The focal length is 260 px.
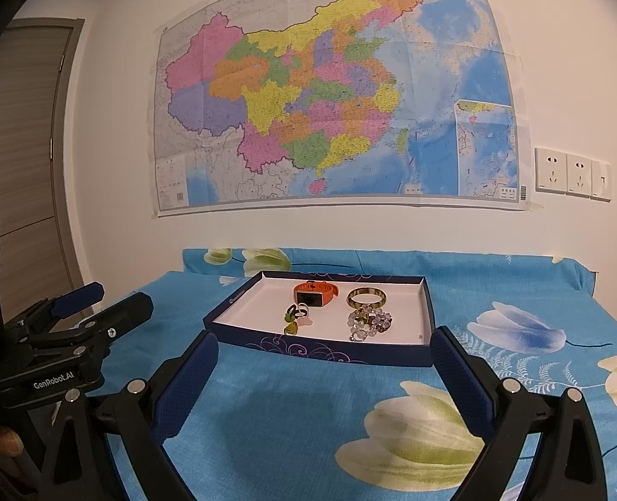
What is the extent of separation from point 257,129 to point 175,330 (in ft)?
1.406

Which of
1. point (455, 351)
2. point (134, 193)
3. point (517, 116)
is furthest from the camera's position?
point (134, 193)

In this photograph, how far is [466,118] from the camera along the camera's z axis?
0.377 m

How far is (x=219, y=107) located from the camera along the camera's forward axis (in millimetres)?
532

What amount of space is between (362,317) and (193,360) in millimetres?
300

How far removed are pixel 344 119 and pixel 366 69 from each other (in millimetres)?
116

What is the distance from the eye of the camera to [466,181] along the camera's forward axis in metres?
0.414

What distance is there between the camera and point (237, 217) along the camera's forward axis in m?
0.596

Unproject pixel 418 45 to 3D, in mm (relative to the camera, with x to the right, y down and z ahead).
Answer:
(205, -403, 358)

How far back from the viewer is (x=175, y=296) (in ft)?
1.558

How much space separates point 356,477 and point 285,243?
1.577ft

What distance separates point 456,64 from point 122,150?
3.223 ft

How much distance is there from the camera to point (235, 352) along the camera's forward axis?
307 millimetres

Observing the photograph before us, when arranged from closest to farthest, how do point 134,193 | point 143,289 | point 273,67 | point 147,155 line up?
1. point 273,67
2. point 143,289
3. point 147,155
4. point 134,193

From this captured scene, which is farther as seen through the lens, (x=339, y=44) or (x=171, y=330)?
(x=339, y=44)

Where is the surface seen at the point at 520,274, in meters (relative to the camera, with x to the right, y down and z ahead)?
(0.416, 0.044, 0.389)

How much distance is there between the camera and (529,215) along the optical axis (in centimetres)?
38.0

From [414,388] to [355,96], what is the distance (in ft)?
1.587

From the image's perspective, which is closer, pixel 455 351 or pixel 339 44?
pixel 455 351

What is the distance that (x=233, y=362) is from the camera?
288mm

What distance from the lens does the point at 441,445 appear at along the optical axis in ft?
0.481

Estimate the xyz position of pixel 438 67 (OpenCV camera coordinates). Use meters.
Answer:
(0.241, -0.353, 0.362)

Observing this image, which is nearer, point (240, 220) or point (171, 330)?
point (171, 330)
